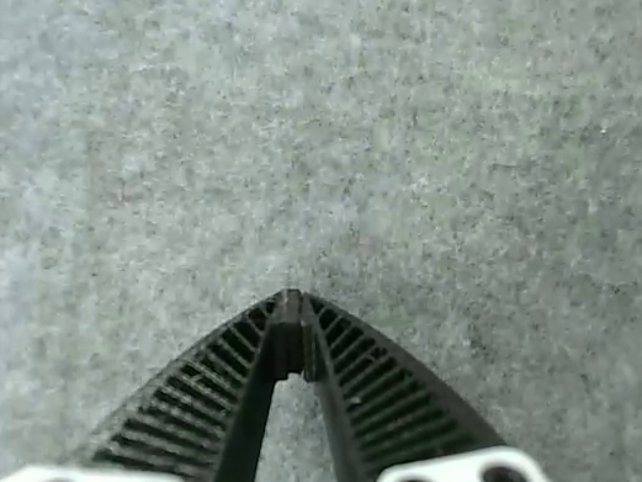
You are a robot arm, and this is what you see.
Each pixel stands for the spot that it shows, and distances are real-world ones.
Work out how far point 351,157 is from point 203,131. No need to be exact.
4 centimeters
Camera distance of point 94,284? No need to be exact.
14 centimeters
How far does point 351,157 lie from the point of view of this shot? No need to be exact.
14 centimeters
How far are point 94,284 and point 462,349 from each other? No need to be exact.
9 centimeters
i need the depth for point 32,245
No need to be exact.
14 centimeters
So how far away from us is point 203,131 in this picture? No need to be exact.
14 centimeters
Please tell me the depth of point 462,349 as seen from the camera. No need to be exact.
13 centimeters
From this vantage point, how far off is point 38,289? No need to be exact.
14 centimeters
